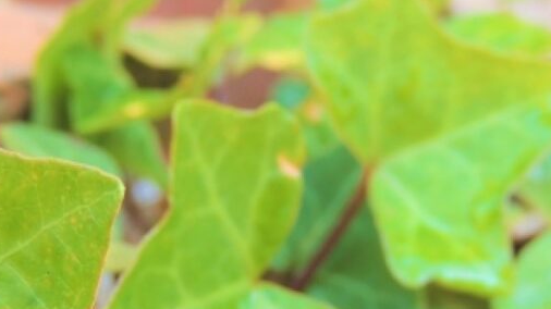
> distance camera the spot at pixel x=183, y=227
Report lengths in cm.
18.3 centimeters.
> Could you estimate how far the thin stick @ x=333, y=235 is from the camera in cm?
20.7 centimeters.
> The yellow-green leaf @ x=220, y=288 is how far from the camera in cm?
18.6 centimeters.
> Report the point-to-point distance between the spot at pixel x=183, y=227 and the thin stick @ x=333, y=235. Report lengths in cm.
3.1 centimeters.
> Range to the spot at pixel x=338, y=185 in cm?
22.1 centimeters.
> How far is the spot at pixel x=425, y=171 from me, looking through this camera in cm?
20.0 centimeters.
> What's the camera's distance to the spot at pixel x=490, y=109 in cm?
20.0 centimeters.
